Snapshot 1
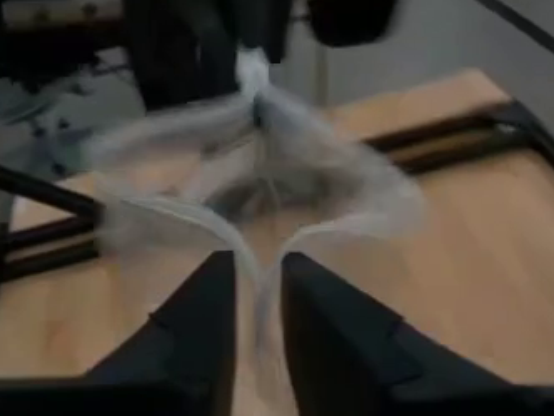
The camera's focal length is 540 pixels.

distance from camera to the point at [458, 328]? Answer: Roughly 58 cm
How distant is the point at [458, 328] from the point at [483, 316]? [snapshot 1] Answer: Roughly 3 cm
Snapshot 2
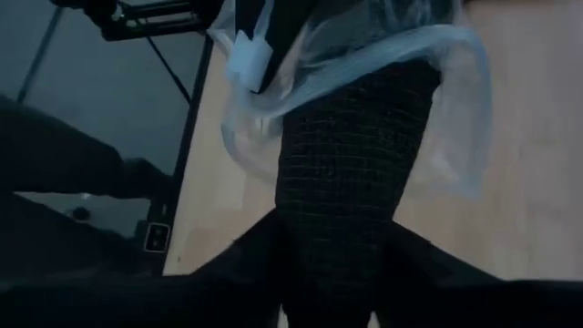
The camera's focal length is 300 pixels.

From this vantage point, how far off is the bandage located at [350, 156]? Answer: Roughly 8 cm
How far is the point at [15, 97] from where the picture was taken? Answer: Roughly 196 cm
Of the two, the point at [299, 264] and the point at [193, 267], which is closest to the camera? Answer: The point at [299, 264]
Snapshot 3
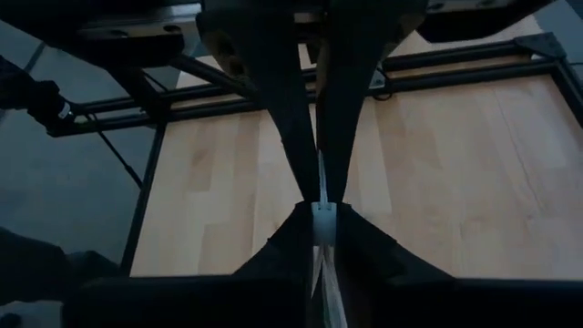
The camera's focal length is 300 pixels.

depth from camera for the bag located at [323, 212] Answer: Roughly 10 cm
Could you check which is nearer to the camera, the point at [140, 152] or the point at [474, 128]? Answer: The point at [474, 128]
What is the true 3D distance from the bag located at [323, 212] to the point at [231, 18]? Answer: Roughly 7 cm
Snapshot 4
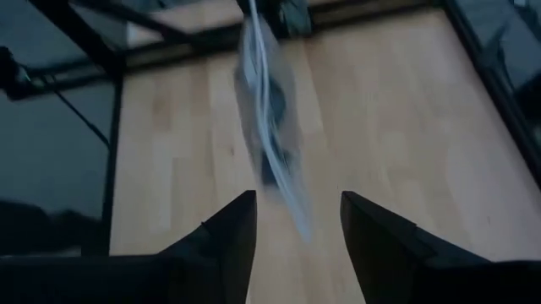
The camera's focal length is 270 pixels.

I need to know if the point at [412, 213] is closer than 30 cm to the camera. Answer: No
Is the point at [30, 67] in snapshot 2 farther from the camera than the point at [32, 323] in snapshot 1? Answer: Yes
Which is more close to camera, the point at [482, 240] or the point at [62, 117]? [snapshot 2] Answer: The point at [482, 240]
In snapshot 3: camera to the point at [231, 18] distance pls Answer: Roughly 9 cm
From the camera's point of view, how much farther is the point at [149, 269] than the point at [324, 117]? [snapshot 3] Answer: Roughly 38 cm
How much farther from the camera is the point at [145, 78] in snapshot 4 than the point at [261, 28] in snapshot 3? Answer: 54 cm
